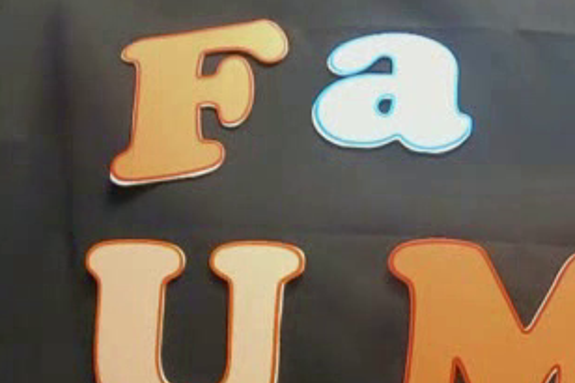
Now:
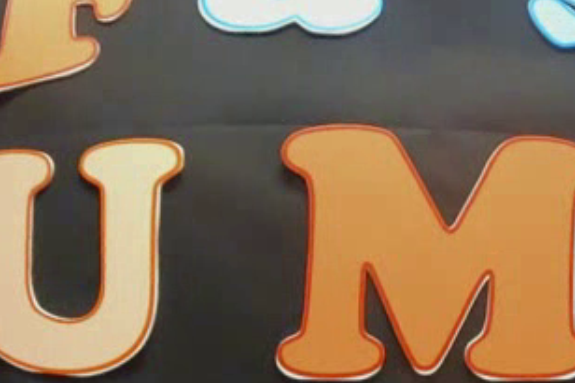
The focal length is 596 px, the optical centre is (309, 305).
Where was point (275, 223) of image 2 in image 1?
[380, 321]
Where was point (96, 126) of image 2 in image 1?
[221, 223]
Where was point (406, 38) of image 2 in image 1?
[491, 157]
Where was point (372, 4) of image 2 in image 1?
[463, 125]
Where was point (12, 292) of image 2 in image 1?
[141, 367]
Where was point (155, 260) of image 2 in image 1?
[276, 348]
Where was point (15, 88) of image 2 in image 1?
[148, 183]
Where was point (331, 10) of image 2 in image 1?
[428, 130]
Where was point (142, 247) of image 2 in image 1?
[265, 336]
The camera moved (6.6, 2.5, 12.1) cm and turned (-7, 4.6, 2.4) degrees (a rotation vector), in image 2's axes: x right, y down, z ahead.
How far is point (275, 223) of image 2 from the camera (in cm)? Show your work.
In image 1: (380, 321)
Lens distortion: too large to triangulate
Estimated depth: about 62.5 cm
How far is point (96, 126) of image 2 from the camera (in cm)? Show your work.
In image 1: (221, 223)
Lens distortion: too large to triangulate
Estimated depth: about 64.5 cm
